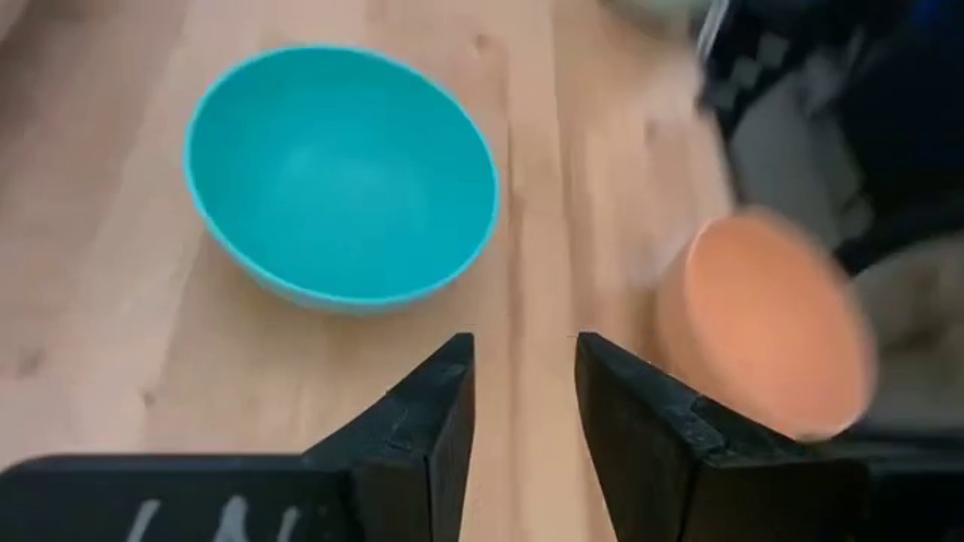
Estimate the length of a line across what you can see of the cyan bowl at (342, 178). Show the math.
True size ≈ 14.7 cm
Edges: (211, 86), (469, 266)
Apparent size = √((469 − 211)² + (266 − 86)²) = 315 px
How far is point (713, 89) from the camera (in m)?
0.514
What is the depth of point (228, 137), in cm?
23.9
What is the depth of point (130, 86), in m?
0.288
